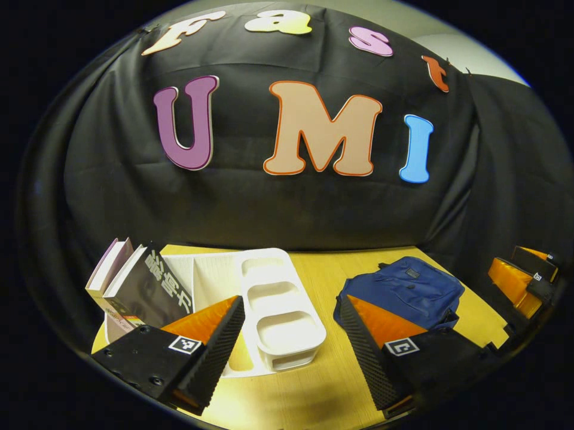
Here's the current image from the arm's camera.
<question>Q: distance between the spot at pixel (237, 199) and the white bookshelf near (272, 310) (mm)? Tell me briefly.</question>
<answer>Estimated: 386 mm.</answer>
<question>Q: distance between the spot at pixel (169, 316) and the spot at pixel (359, 255) (mm)? Tell me briefly.</question>
<answer>Estimated: 636 mm.</answer>
<question>Q: distance between the spot at pixel (424, 98) and the spot at pixel (342, 352) (mm)? Tell me briefly.</question>
<answer>Estimated: 874 mm.</answer>
<question>Q: distance between the spot at pixel (387, 185) and the spot at pixel (404, 315) (mm)? Tell me briefly.</question>
<answer>Estimated: 432 mm.</answer>
<question>How far does the camera sit from the spot at pixel (404, 315) (mm)? Tell me briefly.</question>
<answer>Its depth is about 313 mm.</answer>
<question>distance from camera to the white bookshelf near (272, 310) (mm)? Tell me briefly.</question>
<answer>Maybe 247 mm.</answer>
